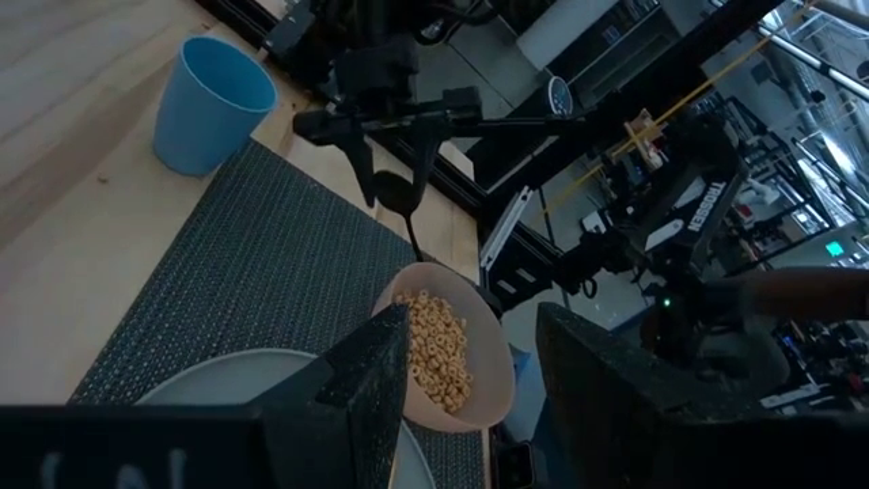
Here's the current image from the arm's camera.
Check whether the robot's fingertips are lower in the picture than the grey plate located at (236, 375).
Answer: no
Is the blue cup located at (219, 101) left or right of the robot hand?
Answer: left
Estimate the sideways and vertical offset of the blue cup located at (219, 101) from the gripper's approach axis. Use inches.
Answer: 6.9 left, 1.9 up
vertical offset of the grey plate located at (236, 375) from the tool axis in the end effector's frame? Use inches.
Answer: 5.6 down
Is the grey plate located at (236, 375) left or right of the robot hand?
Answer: left
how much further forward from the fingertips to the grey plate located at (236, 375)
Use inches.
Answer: 6.8
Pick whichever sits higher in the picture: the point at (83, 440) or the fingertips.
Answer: the fingertips
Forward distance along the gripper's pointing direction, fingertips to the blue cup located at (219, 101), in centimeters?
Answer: 25.1
